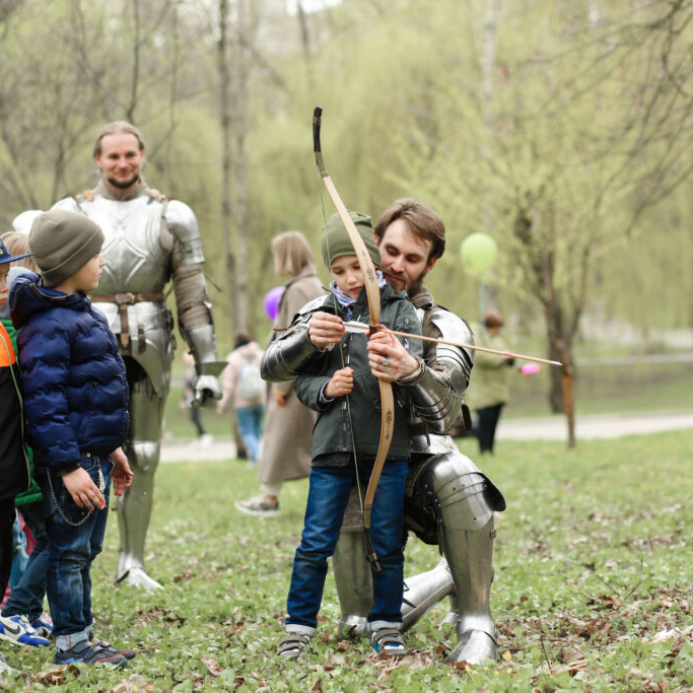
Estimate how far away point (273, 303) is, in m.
9.02
